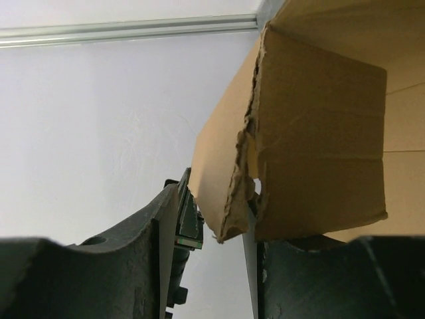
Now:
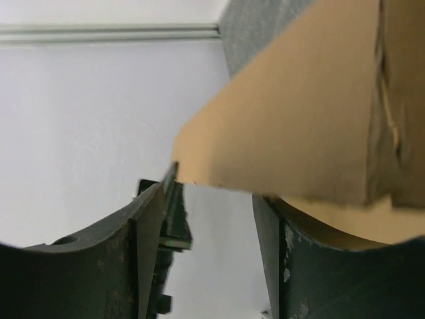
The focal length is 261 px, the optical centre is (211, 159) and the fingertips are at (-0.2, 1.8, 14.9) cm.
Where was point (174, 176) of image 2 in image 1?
[187, 180]
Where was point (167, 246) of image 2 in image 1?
[180, 244]
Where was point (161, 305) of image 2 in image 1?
[176, 296]
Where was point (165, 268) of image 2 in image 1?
[182, 262]
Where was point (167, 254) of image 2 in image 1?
[183, 251]
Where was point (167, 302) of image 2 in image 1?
[182, 294]
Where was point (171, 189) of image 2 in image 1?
[183, 192]
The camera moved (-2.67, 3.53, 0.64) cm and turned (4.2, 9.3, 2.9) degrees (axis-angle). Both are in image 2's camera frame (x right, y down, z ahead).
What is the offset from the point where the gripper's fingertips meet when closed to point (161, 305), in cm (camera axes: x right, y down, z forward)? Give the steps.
Match in image 1: (176, 296)
Lens distortion: small
Corrected for the turn = (176, 296) rotated by (-4.2, -9.3, -2.9) degrees = (137, 330)
Parallax in y = 330 - 305 = 25 px
Pixels from centre = 330 - 159 = 171 px
Depth = (focal length * move down - pixels from centre * move ahead) / parallax = (261 * 3.53 - 171 * 0.64) / 25 = (921.33 - 109.44) / 25 = 811.89 / 25 = 32.5 cm
Right of the camera ~ -6.4 cm
Down from the camera ~ 18.3 cm
From the fingertips = (right, down, depth) - fingertips = (-6.4, 18.3, 32.5) - (-0.2, 1.8, 14.9) = (-6.2, 16.5, 17.6) cm
If I closed now, would that point be between the fingertips? no
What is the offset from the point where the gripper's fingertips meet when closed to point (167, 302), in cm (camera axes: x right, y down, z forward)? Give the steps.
Match in image 1: (182, 294)
Lens distortion: small
Corrected for the turn = (182, 294) rotated by (-4.2, -9.3, -2.9) degrees = (144, 326)
Parallax in y = 326 - 302 = 24 px
Pixels from centre = 326 - 159 = 167 px
Depth = (focal length * move down - pixels from centre * move ahead) / parallax = (261 * 3.53 - 167 * 0.64) / 24 = (921.33 - 106.88) / 24 = 814.45 / 24 = 33.9 cm
Right of the camera ~ -5.8 cm
Down from the camera ~ 18.8 cm
From the fingertips = (right, down, depth) - fingertips = (-5.8, 18.8, 33.9) - (-0.2, 1.8, 14.9) = (-5.6, 17.0, 19.0) cm
If I closed now, would that point be between the fingertips? no
